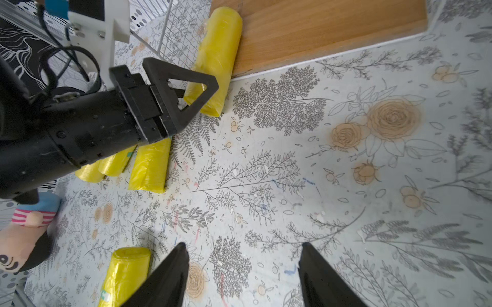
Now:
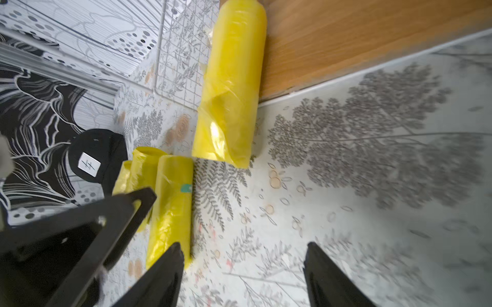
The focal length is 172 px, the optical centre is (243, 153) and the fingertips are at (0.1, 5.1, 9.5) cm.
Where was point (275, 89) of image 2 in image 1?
[241, 70]
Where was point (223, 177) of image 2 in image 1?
[199, 128]
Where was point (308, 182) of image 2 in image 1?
[253, 126]
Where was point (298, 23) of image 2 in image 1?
[259, 33]
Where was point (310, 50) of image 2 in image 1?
[263, 49]
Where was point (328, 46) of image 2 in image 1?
[272, 49]
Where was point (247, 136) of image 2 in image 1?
[221, 96]
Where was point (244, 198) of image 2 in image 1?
[212, 140]
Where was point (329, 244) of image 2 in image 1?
[259, 158]
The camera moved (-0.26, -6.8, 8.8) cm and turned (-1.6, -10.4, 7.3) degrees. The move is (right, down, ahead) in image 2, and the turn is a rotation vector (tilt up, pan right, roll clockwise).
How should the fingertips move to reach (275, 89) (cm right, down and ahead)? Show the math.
Match in image 1: (241, 70)
Lens distortion: small, but non-square pixels can throw off triangulation
Estimated depth: about 16.2 cm
Right of the camera: about 3.0 cm
Down from the camera: about -5.6 cm
Offset = (right, down, depth) - fingertips = (3.0, -5.6, 16.2) - (0.1, 5.1, 9.5) = (2.9, -10.7, 6.7) cm
Between the fingers? no
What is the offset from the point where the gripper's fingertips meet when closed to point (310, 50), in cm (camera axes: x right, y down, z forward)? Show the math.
Match in image 1: (263, 49)
Lens distortion: small
Without the rotation = (263, 49) rotated by (1.6, 10.4, -7.3) degrees = (282, 35)
Shift in x = 282 - 310 = -28 px
Pixels from centre = 282 - 243 = 39 px
Depth = (focal length * move right - pixels from centre * move ahead) / shift = (172 * (-0.26) - 39 * 8.8) / (-28) = (-44.72 - 343.2) / (-28) = -387.92 / (-28) = 13.9 cm
Right of the camera: about 5.4 cm
Down from the camera: about -7.8 cm
Offset = (right, down, depth) - fingertips = (5.4, -7.8, 13.9) - (0.1, 5.1, 9.5) = (5.3, -12.9, 4.4) cm
Between the fingers? no
